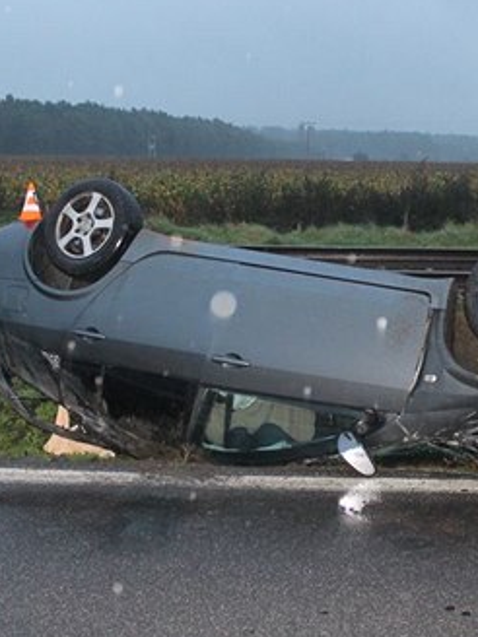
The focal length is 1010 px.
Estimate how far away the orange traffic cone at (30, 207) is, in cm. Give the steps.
Edges: (35, 184), (26, 226)
Real span: about 25.9 cm
Span in the image = sqrt((35 - 26)^2 + (226 - 184)^2) = 43 px
Distance from the camera = focal length * real span / span in the image = 1010 * 25.9 / 43 = 608.3 cm
